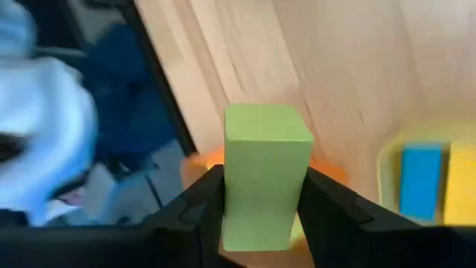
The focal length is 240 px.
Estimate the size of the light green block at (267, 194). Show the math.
Physical span: about 6.5 cm
Edges: (266, 251), (269, 104)
Apparent span = sqrt((269 - 266)^2 + (251 - 104)^2) = 147 px
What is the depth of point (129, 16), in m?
0.35
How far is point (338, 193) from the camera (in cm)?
7.3
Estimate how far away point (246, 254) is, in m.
0.31
